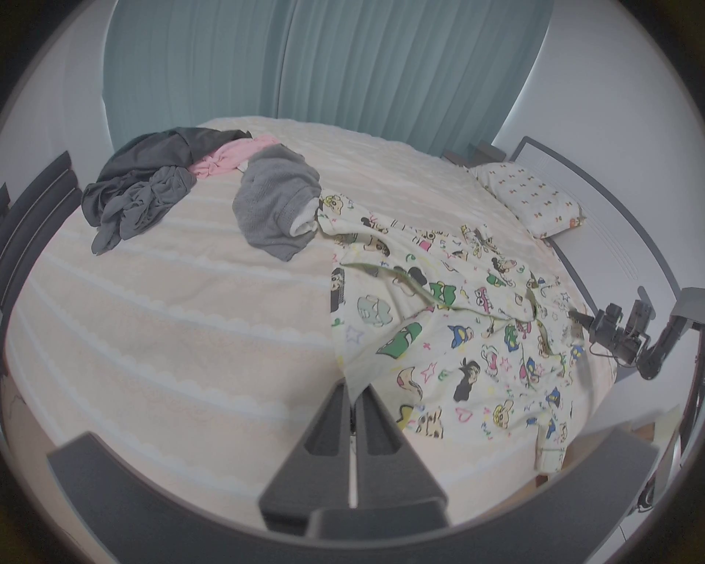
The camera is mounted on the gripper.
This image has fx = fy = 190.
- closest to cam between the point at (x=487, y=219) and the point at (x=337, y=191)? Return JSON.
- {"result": "point at (x=337, y=191)"}
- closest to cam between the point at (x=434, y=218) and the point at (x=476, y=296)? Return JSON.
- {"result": "point at (x=476, y=296)"}
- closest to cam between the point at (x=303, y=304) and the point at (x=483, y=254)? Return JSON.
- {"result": "point at (x=303, y=304)"}
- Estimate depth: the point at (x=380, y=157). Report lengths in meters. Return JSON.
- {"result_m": 0.652}
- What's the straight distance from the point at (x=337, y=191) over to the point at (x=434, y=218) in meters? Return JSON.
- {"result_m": 0.239}
